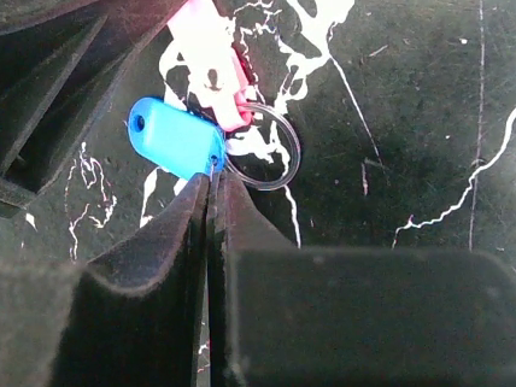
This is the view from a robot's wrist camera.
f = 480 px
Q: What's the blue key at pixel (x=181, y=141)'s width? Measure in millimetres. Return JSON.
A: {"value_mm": 21}
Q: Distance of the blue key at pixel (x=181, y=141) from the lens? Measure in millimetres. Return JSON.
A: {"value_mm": 162}
